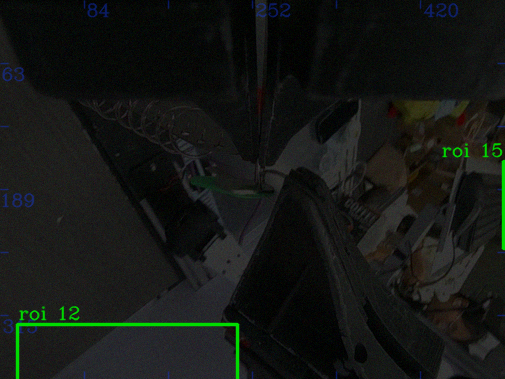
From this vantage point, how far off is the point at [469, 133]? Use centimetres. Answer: approximately 299 cm
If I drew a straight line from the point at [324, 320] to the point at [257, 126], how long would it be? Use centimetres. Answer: approximately 10 cm
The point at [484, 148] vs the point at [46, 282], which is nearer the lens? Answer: the point at [46, 282]
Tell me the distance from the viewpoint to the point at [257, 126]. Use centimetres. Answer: approximately 10 cm
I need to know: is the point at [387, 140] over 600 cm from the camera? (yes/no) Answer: no
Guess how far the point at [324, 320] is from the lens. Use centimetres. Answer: approximately 16 cm
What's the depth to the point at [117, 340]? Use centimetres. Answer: approximately 77 cm
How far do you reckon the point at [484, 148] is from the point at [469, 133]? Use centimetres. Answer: approximately 42 cm
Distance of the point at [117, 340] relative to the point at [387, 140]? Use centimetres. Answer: approximately 280 cm
